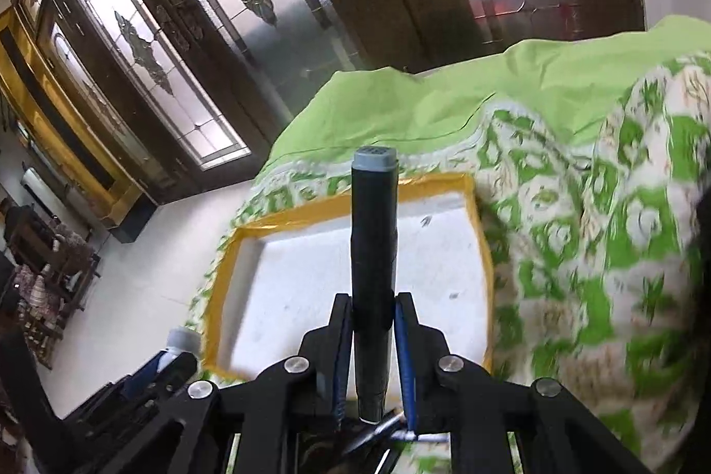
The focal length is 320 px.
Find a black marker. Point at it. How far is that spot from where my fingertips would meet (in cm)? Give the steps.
Where the fingertips would meet: at (376, 306), depth ≈ 12.9 cm
Black marker: at (371, 263), depth ≈ 9.6 cm
Ahead = object depth − fingertip depth = 9.6 − 12.9 = -3.3 cm
Right of the fingertips ≈ -0.2 cm
Down from the fingertips ≈ -2.3 cm
Straight-line distance = √(ahead² + right² + down²) = √((-3.3)² + (-0.2)² + (-2.3)²) = 4.0 cm
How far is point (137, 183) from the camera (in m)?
2.20
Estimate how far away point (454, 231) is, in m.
0.29
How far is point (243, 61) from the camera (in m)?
1.14
